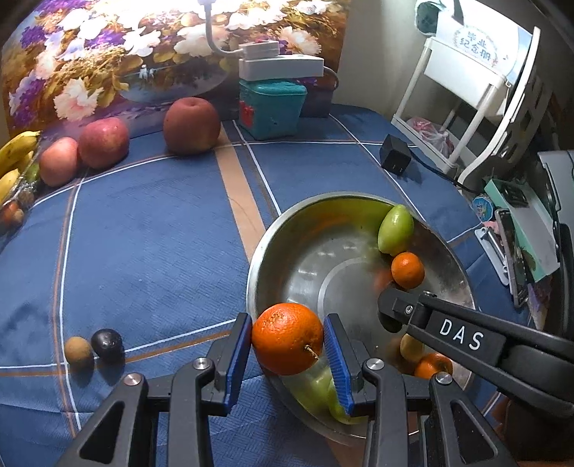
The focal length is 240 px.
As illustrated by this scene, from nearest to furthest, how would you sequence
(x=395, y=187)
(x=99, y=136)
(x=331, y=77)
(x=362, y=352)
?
(x=362, y=352)
(x=99, y=136)
(x=395, y=187)
(x=331, y=77)

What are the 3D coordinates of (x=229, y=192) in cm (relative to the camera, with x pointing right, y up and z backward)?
(-6.1, 4.5, -24.4)

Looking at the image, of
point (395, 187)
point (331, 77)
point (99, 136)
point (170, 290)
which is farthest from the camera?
point (331, 77)

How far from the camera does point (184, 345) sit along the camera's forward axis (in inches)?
5.78

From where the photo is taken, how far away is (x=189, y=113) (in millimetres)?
235

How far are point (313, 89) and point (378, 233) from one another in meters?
0.290

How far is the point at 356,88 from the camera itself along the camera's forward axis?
18.66 inches

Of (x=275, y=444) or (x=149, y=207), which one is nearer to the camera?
(x=275, y=444)

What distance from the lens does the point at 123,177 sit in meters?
0.234

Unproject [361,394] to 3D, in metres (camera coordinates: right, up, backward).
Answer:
(0.025, -0.051, -0.060)

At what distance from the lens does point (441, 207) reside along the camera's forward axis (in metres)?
0.323

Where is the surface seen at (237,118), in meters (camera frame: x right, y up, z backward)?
(-0.082, 0.193, -0.354)

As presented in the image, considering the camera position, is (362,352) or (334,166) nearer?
(362,352)

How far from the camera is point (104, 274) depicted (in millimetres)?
163

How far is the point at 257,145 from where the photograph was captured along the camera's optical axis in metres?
0.307

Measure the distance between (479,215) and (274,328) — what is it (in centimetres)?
49.1

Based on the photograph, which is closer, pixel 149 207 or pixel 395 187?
pixel 149 207

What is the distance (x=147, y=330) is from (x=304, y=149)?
293mm

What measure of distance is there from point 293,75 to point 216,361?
335 millimetres

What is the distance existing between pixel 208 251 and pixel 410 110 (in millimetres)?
638

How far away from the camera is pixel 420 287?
219 mm

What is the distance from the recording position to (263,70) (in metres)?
0.252
